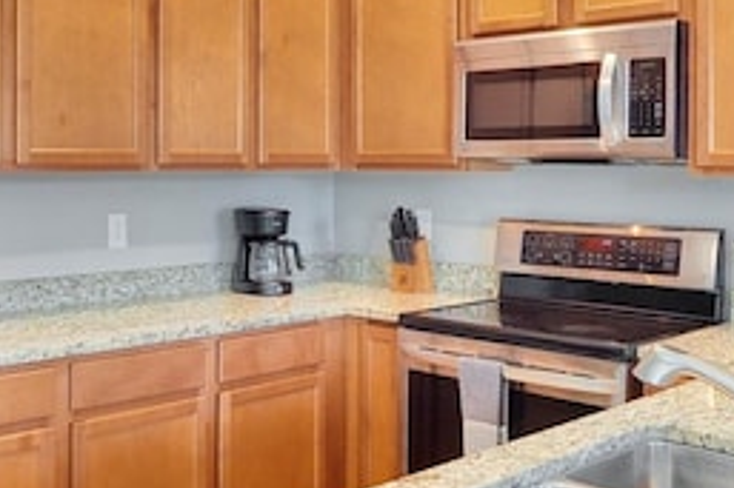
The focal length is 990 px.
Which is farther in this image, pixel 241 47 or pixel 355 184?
pixel 355 184

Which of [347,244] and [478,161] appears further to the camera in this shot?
[347,244]

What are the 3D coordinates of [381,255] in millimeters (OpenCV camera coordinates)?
(44, 40, 4103)

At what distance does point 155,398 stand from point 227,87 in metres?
1.12

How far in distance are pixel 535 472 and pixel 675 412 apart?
1.78 ft

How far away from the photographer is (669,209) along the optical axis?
3385 mm

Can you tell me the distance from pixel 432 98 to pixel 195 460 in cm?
148

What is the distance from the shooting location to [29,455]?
2570mm

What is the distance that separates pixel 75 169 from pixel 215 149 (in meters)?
0.57

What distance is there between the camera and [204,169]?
3349 mm

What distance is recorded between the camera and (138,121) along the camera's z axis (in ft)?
10.2

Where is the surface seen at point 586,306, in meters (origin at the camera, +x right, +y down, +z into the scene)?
(0.70, 0.20, 3.48)

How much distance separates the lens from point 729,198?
326 centimetres

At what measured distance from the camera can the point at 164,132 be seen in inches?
126

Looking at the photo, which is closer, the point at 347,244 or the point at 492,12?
the point at 492,12

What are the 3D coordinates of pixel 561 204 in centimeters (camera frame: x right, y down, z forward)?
(66, -15, 362)

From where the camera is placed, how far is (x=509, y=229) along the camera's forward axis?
12.1ft

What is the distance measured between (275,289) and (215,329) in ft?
2.23

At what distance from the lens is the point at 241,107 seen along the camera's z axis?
3441mm

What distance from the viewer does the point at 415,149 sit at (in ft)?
11.8

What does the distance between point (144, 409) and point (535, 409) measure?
1.11 m
